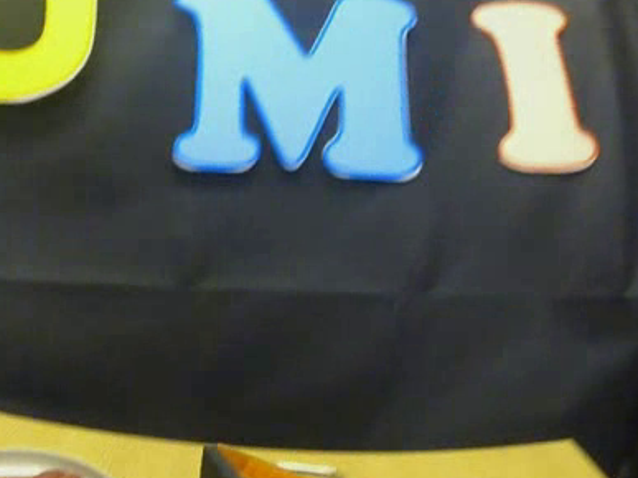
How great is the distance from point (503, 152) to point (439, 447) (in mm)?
488

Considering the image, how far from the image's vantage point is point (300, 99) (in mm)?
687

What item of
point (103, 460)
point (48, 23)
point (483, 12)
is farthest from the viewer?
point (483, 12)

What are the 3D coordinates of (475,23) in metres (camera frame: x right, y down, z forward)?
(0.270, -0.348, 0.734)

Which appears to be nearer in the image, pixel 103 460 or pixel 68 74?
pixel 103 460

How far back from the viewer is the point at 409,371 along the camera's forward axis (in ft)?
2.45

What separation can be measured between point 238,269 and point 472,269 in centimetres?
33.3

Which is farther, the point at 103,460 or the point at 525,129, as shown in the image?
the point at 525,129

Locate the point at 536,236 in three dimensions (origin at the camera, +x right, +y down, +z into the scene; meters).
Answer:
(0.337, -0.005, 0.768)

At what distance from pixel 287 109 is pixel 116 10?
274mm

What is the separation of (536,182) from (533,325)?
0.757 feet

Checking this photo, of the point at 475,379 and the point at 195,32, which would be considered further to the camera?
the point at 475,379

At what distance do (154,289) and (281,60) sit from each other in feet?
1.25

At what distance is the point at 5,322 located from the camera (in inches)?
24.72

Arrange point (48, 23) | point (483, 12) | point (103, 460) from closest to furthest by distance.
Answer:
1. point (103, 460)
2. point (48, 23)
3. point (483, 12)

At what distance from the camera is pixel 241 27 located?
0.66 meters

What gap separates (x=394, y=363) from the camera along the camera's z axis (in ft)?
2.43

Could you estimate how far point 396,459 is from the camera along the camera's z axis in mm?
610

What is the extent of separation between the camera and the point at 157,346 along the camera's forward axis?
0.67 m

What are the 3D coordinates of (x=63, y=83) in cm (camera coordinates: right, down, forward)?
(-31.7, -24.0, 62.2)

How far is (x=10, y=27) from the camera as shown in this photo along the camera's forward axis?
602 mm

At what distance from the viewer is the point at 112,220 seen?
648 mm

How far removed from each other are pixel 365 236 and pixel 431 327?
175mm
